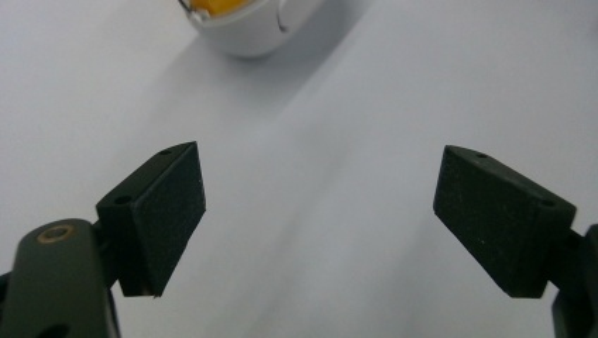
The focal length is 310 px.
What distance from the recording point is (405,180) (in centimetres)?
19.5

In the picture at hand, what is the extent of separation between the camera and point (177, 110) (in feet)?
0.717

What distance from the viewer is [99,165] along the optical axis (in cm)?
20.9

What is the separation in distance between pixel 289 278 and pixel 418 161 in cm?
11.0

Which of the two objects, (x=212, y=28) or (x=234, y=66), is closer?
(x=212, y=28)

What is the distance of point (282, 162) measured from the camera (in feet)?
0.667

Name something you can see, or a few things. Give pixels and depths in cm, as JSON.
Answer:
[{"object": "white holder", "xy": [243, 33], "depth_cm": 18.2}]

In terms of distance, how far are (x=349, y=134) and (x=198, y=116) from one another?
0.349ft

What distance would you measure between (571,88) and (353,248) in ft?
0.614

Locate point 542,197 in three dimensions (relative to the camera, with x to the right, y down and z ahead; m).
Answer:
(0.056, 0.007, 0.070)

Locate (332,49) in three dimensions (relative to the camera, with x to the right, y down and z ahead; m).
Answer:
(0.024, -0.088, 0.226)

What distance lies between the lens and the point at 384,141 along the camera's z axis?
20.3 centimetres

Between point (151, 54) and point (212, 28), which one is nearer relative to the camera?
point (212, 28)

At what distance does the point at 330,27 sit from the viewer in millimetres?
232

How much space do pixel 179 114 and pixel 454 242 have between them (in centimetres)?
20.1

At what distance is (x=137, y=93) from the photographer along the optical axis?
22.4 centimetres

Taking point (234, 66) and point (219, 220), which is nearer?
point (219, 220)

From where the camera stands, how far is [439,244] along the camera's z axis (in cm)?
18.4
